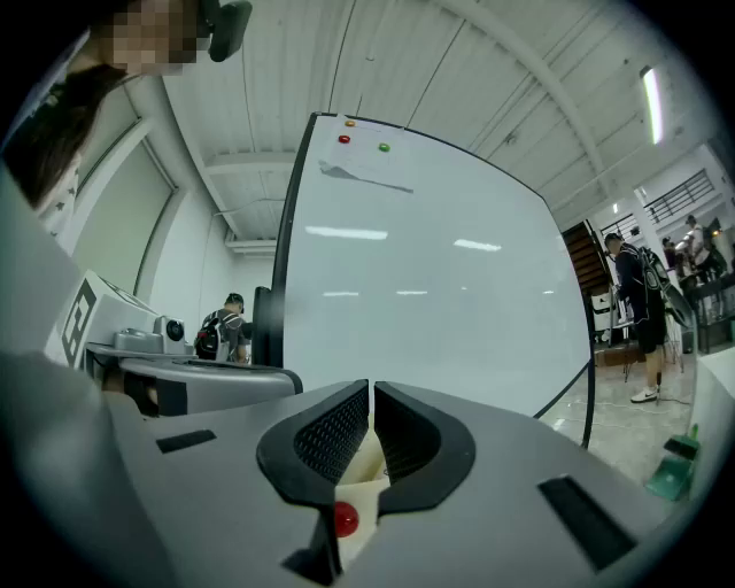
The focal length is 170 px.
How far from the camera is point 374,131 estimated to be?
0.338 m

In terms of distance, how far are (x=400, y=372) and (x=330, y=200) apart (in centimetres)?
27.5

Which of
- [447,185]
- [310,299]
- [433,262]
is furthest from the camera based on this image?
[447,185]

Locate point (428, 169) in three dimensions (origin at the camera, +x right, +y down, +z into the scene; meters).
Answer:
(0.132, -0.270, 0.327)

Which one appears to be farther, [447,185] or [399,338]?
[447,185]

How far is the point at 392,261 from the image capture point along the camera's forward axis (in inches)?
9.79

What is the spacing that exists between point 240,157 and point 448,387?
1.768 metres

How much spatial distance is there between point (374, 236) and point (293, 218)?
12.4 cm

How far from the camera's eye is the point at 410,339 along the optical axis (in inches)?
8.95

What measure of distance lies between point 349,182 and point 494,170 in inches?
19.26

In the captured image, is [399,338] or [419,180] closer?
[399,338]

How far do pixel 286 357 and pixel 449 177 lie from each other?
1.527 feet

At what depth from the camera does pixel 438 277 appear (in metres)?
0.259

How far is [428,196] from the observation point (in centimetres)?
30.0

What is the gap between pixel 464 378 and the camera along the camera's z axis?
0.234m

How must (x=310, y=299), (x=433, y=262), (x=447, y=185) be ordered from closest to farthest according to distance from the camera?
(x=310, y=299) < (x=433, y=262) < (x=447, y=185)

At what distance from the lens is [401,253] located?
0.255m

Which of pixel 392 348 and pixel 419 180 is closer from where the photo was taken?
pixel 392 348

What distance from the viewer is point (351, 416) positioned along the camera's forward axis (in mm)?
79

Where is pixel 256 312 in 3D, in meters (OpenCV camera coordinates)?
(-0.132, 0.025, 0.182)

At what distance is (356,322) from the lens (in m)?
0.217

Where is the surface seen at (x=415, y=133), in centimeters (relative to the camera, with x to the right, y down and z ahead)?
(12.5, -43.0, 36.9)

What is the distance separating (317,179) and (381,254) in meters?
0.174
